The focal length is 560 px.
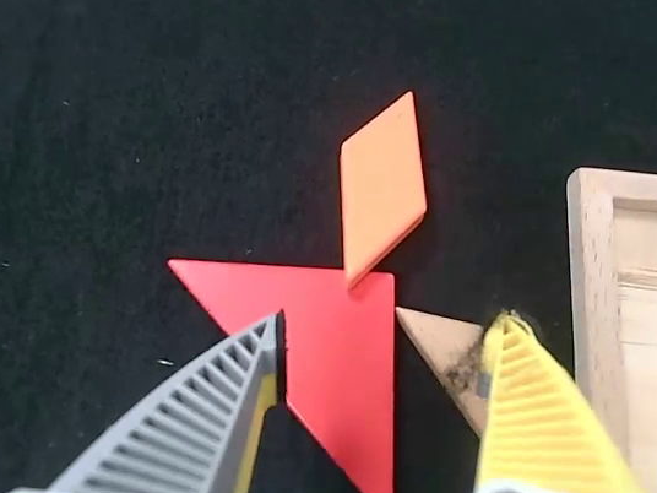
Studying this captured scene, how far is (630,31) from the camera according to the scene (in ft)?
0.688

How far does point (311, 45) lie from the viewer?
20.4 cm

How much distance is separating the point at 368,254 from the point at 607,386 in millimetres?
78

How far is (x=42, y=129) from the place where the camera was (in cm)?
18.9

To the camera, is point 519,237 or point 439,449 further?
point 519,237

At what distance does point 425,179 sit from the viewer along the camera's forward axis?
0.617 ft

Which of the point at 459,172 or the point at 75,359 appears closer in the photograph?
the point at 75,359

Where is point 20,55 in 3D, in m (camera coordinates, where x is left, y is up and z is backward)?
(0.111, 0.069, -0.199)

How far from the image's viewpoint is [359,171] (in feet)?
0.593

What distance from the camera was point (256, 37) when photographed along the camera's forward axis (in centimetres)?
20.5

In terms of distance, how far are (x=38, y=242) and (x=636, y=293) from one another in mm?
188

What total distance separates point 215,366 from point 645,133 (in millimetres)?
169

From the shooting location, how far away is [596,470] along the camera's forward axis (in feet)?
0.312

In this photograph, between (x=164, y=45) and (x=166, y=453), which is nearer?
(x=166, y=453)

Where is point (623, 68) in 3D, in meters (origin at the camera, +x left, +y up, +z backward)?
(-0.106, 0.064, -0.204)

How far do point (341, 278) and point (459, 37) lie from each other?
104 mm

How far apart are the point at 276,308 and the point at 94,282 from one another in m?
0.057

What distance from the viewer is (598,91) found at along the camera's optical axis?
201mm

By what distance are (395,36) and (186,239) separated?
0.350 ft

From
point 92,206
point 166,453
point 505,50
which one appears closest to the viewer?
point 166,453

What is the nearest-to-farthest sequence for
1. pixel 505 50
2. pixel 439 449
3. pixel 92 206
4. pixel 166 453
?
1. pixel 166 453
2. pixel 439 449
3. pixel 92 206
4. pixel 505 50

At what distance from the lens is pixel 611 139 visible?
7.65 inches

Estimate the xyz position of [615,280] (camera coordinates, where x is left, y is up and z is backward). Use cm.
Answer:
(-8.8, -1.0, -17.4)
